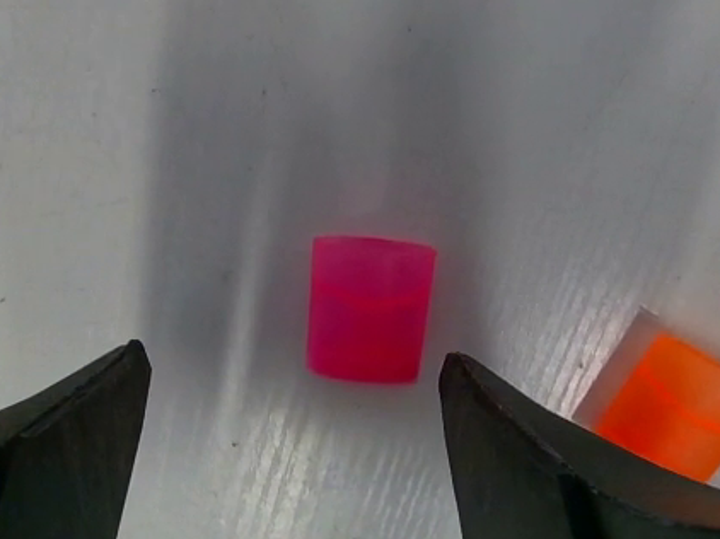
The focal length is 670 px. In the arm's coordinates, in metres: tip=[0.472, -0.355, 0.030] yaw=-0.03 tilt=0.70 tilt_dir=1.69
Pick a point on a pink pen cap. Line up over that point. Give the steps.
Pink pen cap: pixel (369, 282)
Spot straight below the gripper: (302, 351)
Gap right in the picture ≈ 0.016 m
Gap up in the picture ≈ 0.020 m
Picture right, in the arm's axes = (cos(yaw), sin(yaw)) = (cos(-0.03), sin(-0.03)) = (1.000, -0.030)
Picture up, in the arm's axes = (-sin(yaw), cos(yaw)) = (0.030, 1.000)
Move = gap right × picture right + gap up × picture up = 0.016 × (1.000, -0.030) + 0.020 × (0.030, 1.000) = (0.017, 0.020) m
New position = tip + move = (0.472, -0.355) + (0.017, 0.020) = (0.489, -0.335) m
Distance to move = √(0.017² + 0.020²) = 0.026 m
Already lined up (within 0.02 m)? 0.026 ≥ 0.02, so no
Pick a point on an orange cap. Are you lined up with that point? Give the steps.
Orange cap: pixel (685, 410)
Spot straight below the gripper: (302, 351)
Gap right in the picture ≈ 0.084 m
Gap up in the picture ≈ -0.006 m
Picture right, in the arm's axes = (cos(yaw), sin(yaw)) = (cos(-0.03), sin(-0.03)) = (1.000, -0.030)
Picture up, in the arm's axes = (-sin(yaw), cos(yaw)) = (0.030, 1.000)
Move = gap right × picture right + gap up × picture up = 0.084 × (1.000, -0.030) + (-0.006) × (0.030, 1.000) = (0.084, -0.009) m
New position = tip + move = (0.472, -0.355) + (0.084, -0.009) = (0.556, -0.364) m
Distance to move = √(0.084² + (-0.009)²) = 0.084 m
Lined up (within 0.02 m)? 0.084 ≥ 0.02, so no
